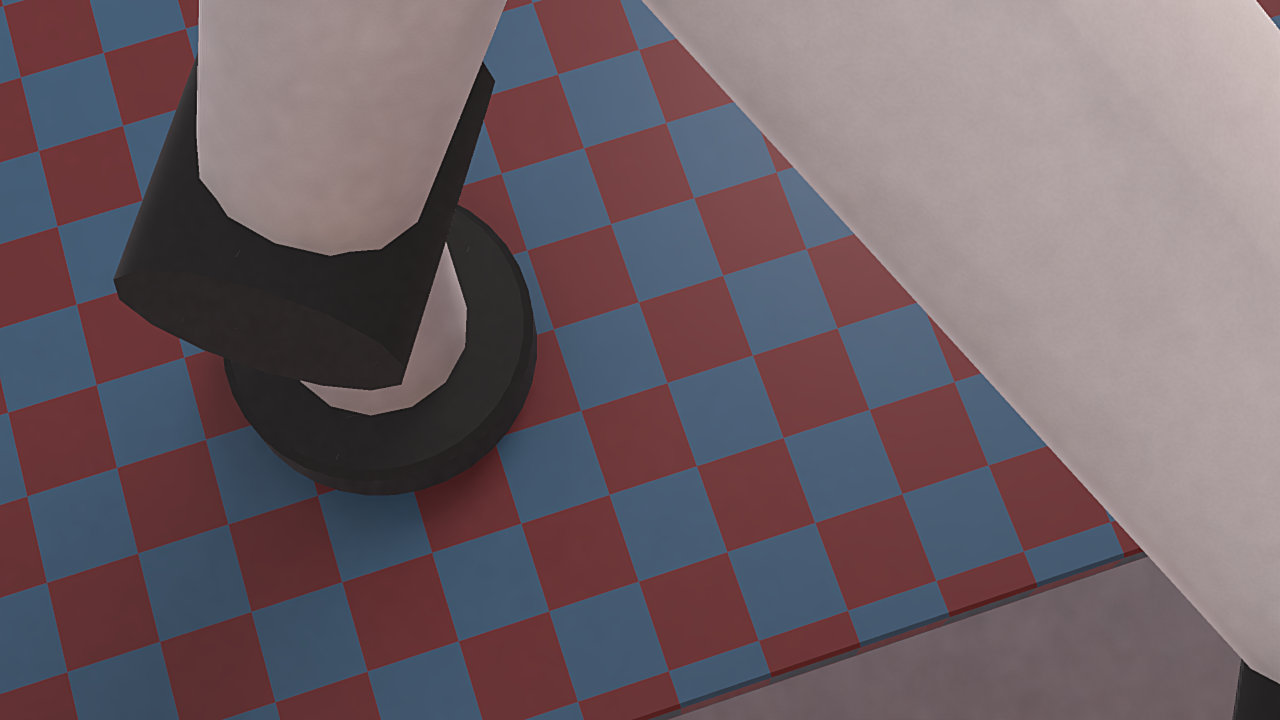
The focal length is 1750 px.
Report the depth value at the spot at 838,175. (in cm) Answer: About 30.9cm
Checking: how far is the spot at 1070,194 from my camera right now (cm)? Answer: About 29.1cm
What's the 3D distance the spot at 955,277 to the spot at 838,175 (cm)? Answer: About 2.8cm
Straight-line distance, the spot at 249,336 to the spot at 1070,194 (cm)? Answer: About 40.2cm
